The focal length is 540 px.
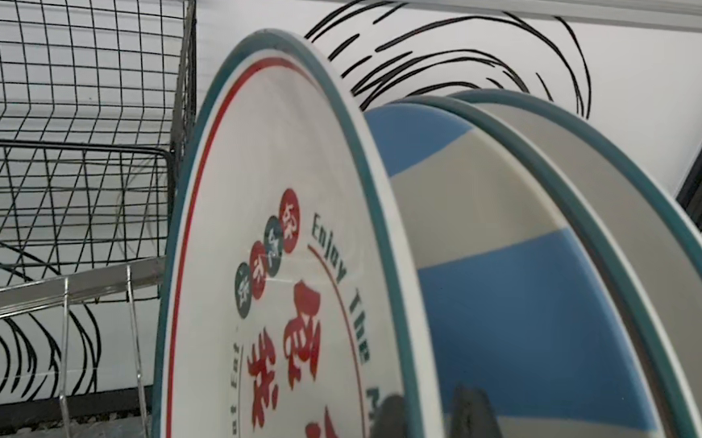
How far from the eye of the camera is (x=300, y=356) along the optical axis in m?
0.17

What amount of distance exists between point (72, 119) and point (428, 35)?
266 millimetres

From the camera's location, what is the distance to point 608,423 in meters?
0.10

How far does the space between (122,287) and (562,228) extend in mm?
207

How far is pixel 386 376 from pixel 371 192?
0.04 m

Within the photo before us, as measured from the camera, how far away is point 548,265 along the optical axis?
11.0 cm

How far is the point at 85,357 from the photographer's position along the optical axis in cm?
59.5

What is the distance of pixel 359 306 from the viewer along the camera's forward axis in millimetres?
130

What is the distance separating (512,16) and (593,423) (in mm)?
380

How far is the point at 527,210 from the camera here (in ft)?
0.38

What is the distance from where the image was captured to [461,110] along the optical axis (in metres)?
0.14

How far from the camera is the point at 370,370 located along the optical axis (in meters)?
0.13

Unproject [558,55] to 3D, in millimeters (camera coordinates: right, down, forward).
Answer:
(186, -137, 446)

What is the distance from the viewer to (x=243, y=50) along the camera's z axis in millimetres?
168

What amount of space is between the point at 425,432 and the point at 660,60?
1.659 feet

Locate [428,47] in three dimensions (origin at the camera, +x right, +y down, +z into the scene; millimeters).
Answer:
(65, -134, 428)

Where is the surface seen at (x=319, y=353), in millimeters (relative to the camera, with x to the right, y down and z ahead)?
(-7, 32, 155)
